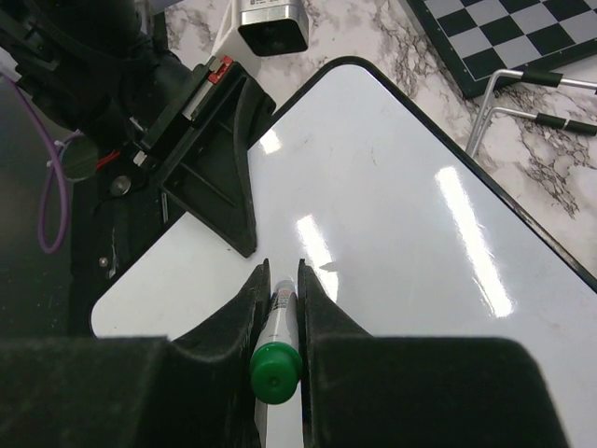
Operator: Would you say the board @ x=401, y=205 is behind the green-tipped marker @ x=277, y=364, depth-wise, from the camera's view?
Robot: yes
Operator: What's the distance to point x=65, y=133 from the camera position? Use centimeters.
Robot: 54.4 centimeters
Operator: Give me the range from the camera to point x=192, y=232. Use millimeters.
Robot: 272 millimeters
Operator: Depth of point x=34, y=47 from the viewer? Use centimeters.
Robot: 26.6 centimeters
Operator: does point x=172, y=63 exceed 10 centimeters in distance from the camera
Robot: yes
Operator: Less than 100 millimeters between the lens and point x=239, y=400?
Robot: yes
